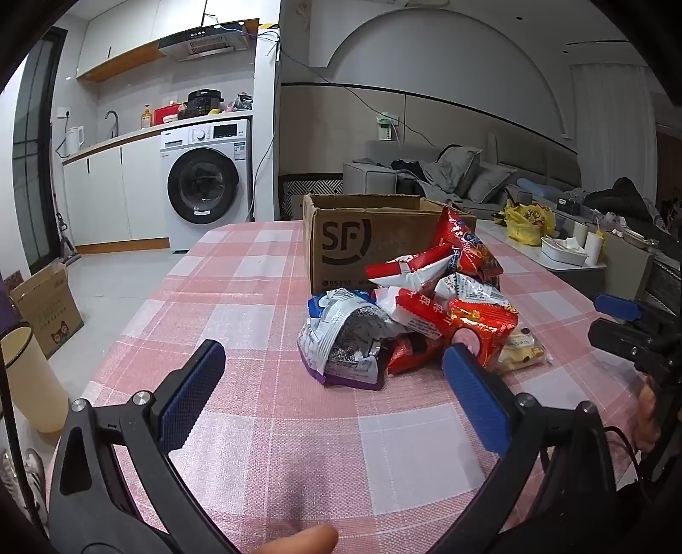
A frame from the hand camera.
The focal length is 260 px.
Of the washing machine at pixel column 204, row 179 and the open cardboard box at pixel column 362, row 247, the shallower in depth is the open cardboard box.
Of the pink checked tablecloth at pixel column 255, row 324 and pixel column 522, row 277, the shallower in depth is the pink checked tablecloth at pixel column 255, row 324.
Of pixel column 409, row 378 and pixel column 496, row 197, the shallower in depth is pixel column 409, row 378.
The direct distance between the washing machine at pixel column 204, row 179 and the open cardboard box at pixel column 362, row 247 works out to 2.06 meters.
